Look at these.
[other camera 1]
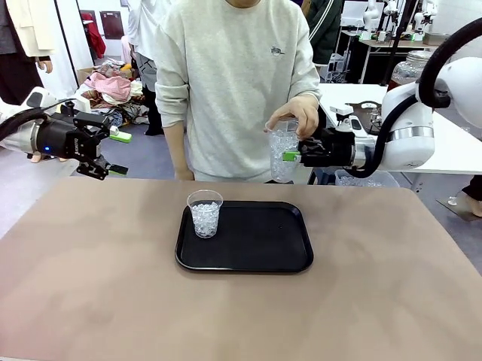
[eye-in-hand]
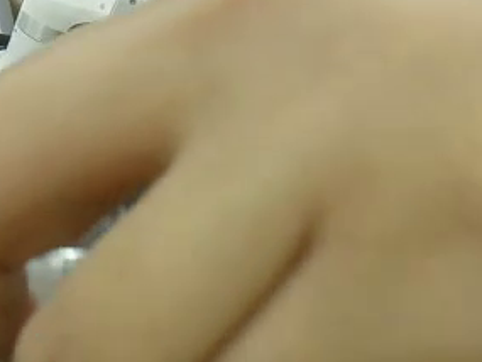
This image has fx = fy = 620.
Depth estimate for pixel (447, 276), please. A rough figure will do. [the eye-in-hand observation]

About 0.07 m

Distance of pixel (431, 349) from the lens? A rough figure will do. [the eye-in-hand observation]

About 0.06 m

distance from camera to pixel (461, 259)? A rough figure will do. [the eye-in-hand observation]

About 0.07 m

